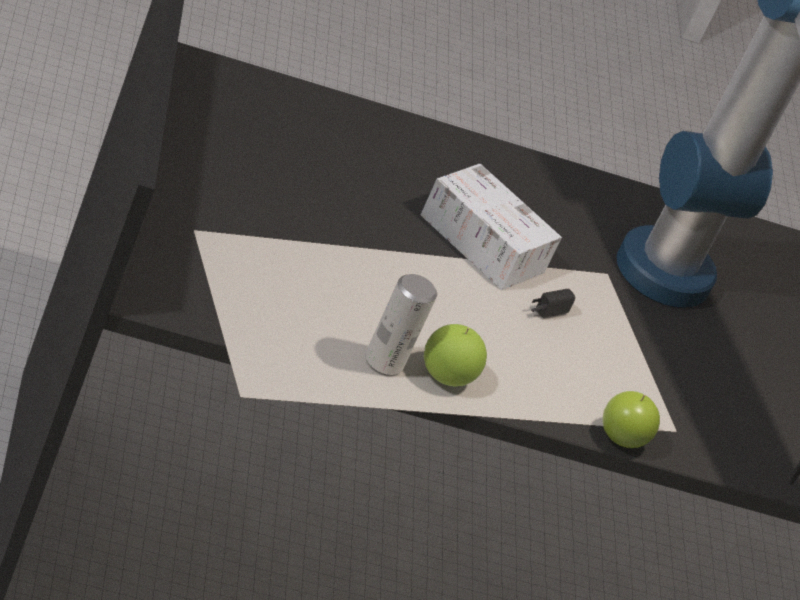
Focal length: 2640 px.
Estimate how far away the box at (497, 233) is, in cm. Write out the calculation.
Real span: about 19.4 cm
Endpoints: (438, 179), (542, 273)
Apparent span = sqrt((542 - 438)^2 + (273 - 179)^2) = 140 px
Distance from the camera = focal length * real span / apparent span = 2640 * 19.4 / 140 = 365.8 cm
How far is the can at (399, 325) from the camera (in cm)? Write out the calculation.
Real span: about 13.8 cm
Endpoints: (379, 371), (422, 277)
Apparent span = sqrt((422 - 379)^2 + (371 - 277)^2) = 103 px
Distance from the camera = focal length * real span / apparent span = 2640 * 13.8 / 103 = 353.7 cm
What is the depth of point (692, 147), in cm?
358.8
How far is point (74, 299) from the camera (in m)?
3.593
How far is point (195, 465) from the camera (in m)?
4.166
